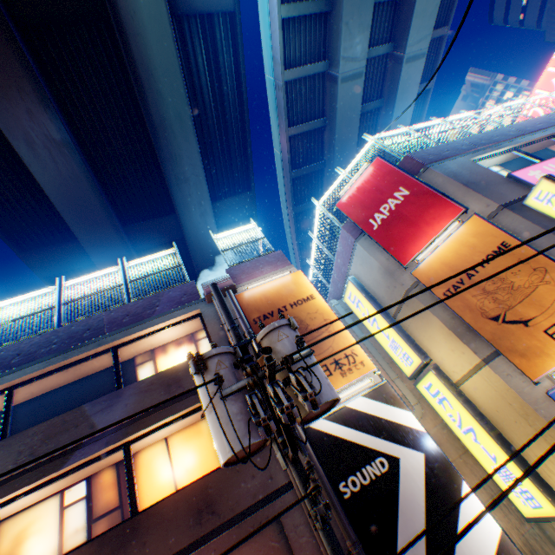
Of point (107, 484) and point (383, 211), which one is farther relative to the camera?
point (383, 211)

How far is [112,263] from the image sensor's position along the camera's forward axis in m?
21.1

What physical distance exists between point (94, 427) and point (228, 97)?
65.4 ft

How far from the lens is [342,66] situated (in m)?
17.9

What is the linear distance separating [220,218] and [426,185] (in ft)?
58.3

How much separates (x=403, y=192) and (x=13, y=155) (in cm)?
2075

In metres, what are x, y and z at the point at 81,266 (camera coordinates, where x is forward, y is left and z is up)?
(21.56, 15.26, 0.84)

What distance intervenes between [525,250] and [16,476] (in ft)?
46.5

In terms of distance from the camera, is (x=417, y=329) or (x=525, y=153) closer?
(x=417, y=329)

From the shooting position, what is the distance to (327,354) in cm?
809

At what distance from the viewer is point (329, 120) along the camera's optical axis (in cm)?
2098

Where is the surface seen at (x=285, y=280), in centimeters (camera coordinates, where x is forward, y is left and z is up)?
(1003, -30, -11)

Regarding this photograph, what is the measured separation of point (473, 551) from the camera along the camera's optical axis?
5340mm

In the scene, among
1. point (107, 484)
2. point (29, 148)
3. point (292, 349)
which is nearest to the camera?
point (292, 349)

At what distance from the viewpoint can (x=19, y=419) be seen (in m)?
8.20

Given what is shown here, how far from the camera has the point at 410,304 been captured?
32.7ft

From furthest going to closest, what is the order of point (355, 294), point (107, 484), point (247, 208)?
1. point (247, 208)
2. point (355, 294)
3. point (107, 484)

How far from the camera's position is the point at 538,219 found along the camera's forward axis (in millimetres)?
8195

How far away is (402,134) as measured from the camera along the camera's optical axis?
79.3 feet

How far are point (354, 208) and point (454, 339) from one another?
6234 mm

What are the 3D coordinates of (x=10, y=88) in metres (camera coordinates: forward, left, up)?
(12.84, 12.34, 8.77)

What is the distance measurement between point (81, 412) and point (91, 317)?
318 cm

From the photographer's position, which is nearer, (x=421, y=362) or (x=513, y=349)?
(x=513, y=349)
